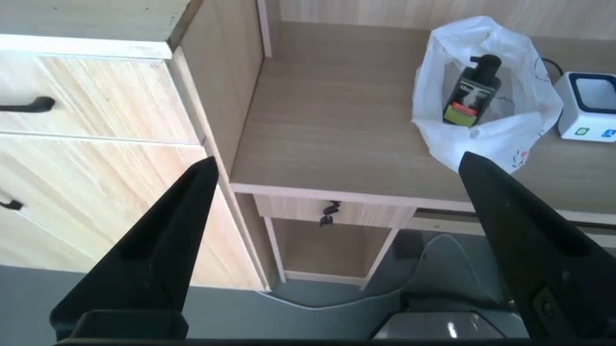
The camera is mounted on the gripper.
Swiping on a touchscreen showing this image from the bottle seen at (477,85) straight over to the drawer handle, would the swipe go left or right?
left
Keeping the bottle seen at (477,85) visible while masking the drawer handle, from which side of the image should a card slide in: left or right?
left
